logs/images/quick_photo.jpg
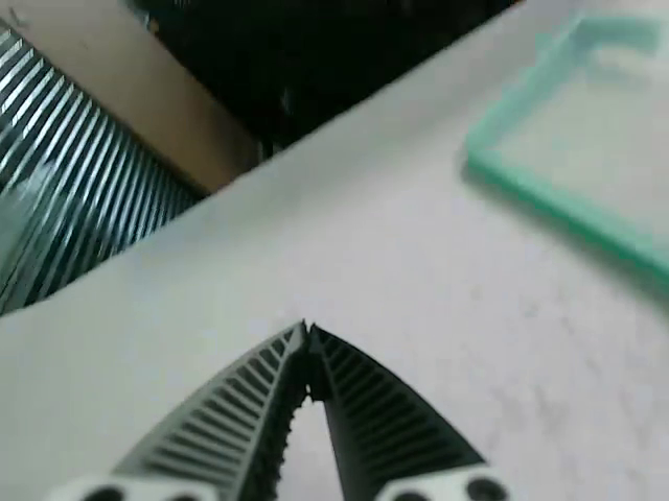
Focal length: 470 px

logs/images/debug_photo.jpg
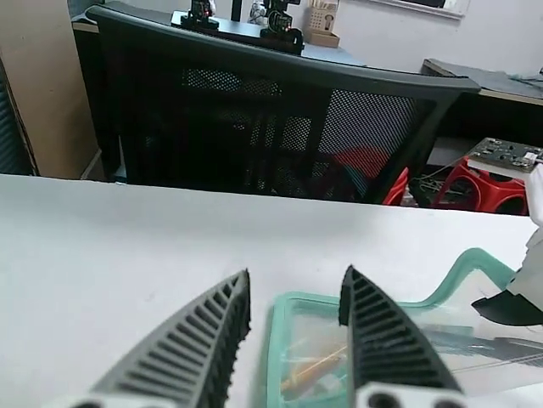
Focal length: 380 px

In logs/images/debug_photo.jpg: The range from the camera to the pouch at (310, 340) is 31.8 cm.
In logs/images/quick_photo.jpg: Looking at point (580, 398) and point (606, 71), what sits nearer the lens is point (580, 398).
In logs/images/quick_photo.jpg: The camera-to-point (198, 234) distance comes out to 48.9 cm.
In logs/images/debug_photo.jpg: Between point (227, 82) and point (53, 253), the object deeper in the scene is point (227, 82).
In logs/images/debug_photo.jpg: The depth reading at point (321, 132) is 58.4 cm.
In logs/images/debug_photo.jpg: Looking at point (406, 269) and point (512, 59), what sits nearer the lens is point (406, 269).
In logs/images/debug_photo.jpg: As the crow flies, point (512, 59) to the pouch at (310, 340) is 274.5 cm.
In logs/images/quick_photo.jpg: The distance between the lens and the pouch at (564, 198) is 27.4 cm.
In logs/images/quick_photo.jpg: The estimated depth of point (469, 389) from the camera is 23.8 cm.
